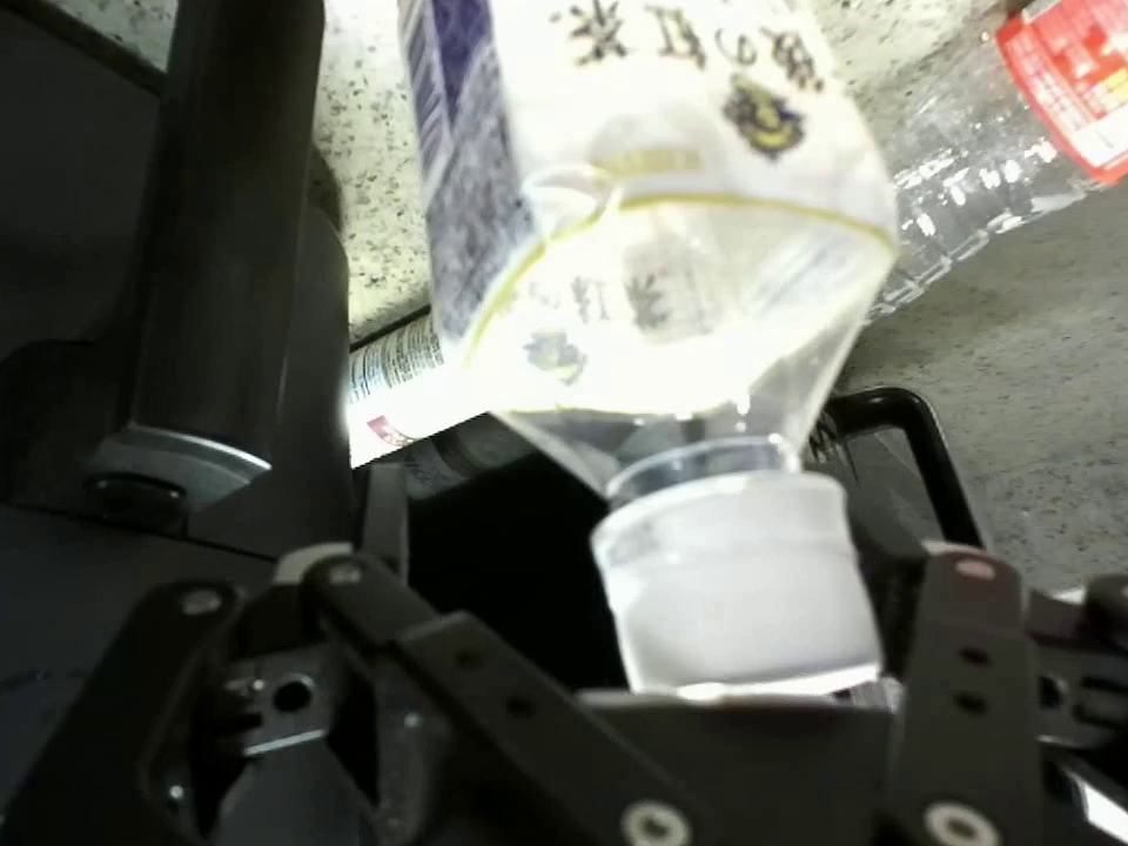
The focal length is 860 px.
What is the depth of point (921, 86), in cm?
30.0
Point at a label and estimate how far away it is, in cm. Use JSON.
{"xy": [1096, 54], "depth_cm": 24.7}
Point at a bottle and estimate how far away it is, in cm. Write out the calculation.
Pixel: (1060, 107)
Opposite edges: (970, 53), (1060, 208)
Apparent span = sqrt((1060 - 970)^2 + (208 - 53)^2) = 179 px
True span: about 5.8 cm
Distance = focal length * true span / apparent span = 860 * 5.8 / 179 = 27.9 cm
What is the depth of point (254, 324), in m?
0.18
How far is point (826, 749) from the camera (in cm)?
8.9
